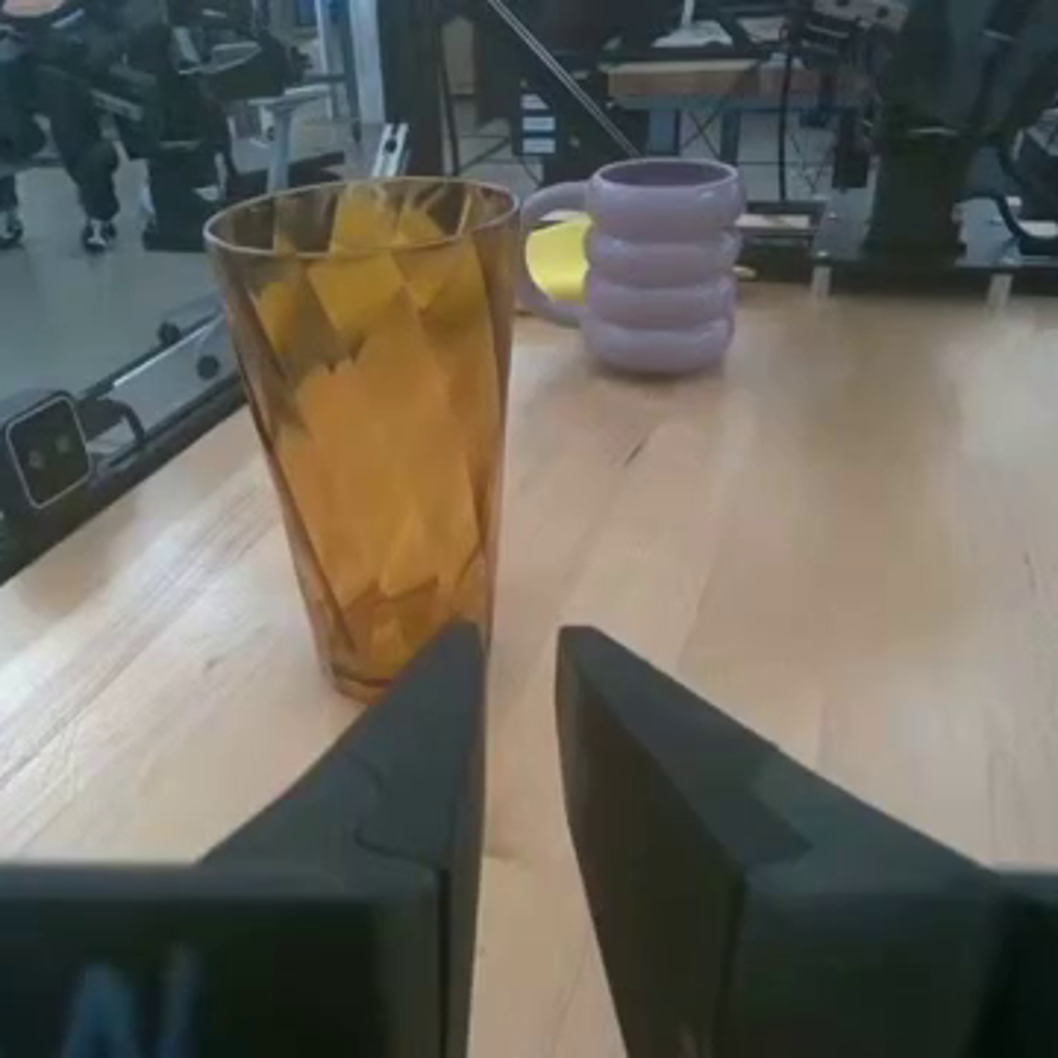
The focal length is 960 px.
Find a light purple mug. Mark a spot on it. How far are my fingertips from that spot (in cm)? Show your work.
Where the fingertips would meet: at (501, 689), depth ≈ 10.9 cm
Light purple mug: at (653, 318), depth ≈ 53.2 cm
Forward = object depth - fingertip depth = 53.2 - 10.9 = 42.3 cm
Right of the fingertips ≈ 12.6 cm
Down from the fingertips ≈ -13.4 cm
Distance = √(forward² + right² + down²) = √(42.3² + 12.6² + (-13.4)²) = 46.1 cm
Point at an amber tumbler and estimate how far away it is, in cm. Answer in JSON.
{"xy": [365, 265], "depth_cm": 24.1}
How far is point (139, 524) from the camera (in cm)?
45.6
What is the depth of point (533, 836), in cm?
27.7
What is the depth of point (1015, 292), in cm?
62.7
